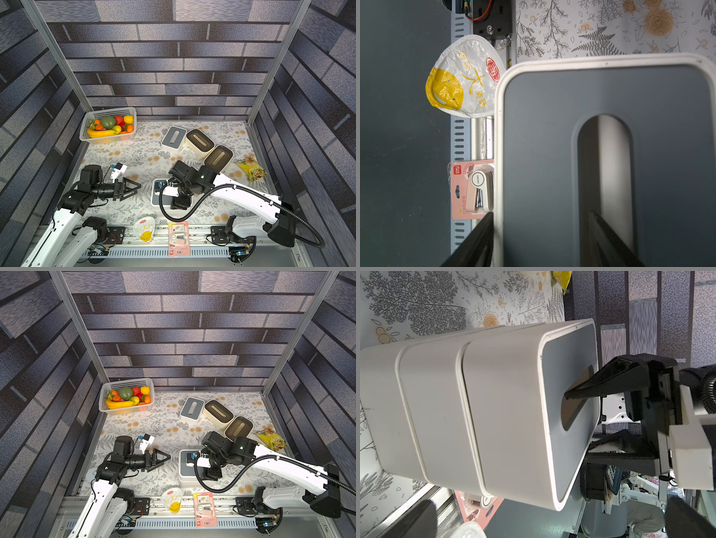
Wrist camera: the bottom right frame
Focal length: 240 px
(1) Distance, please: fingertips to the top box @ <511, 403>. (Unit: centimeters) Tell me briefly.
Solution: 6.9 centimetres, roughly.
